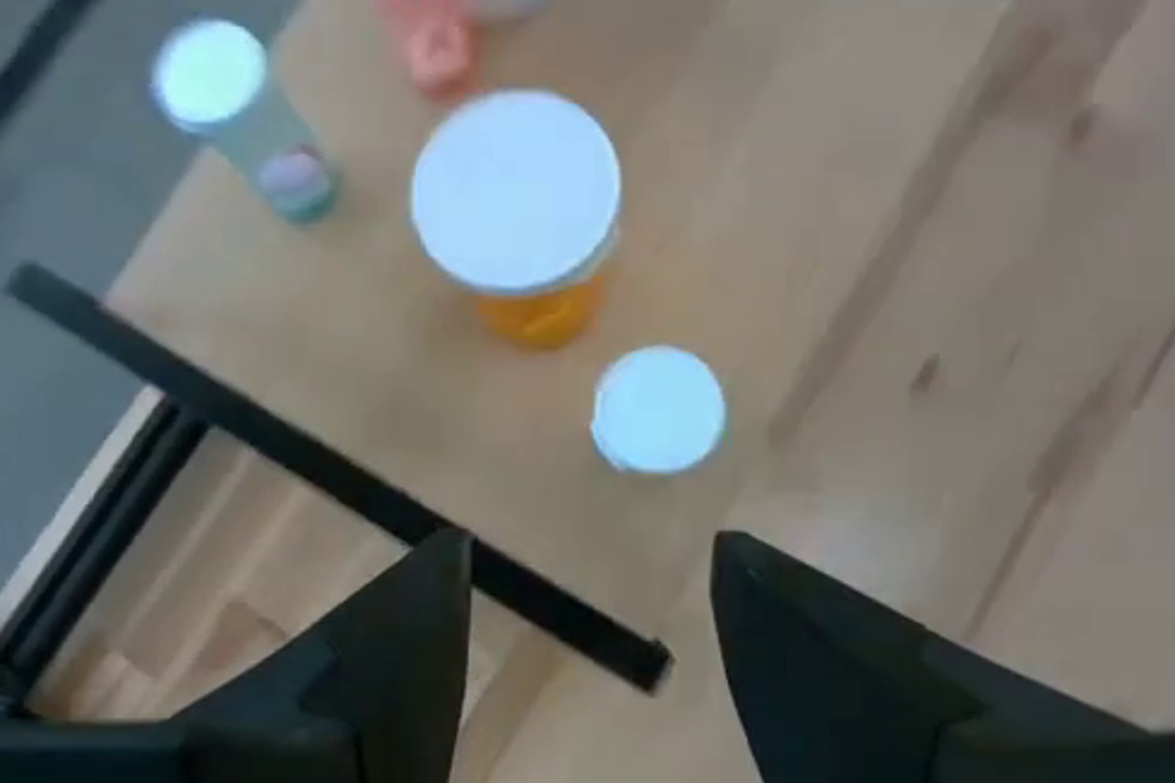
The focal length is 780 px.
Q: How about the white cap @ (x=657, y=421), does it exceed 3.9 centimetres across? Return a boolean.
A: False
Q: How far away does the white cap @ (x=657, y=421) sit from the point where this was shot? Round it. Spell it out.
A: Sixteen centimetres.
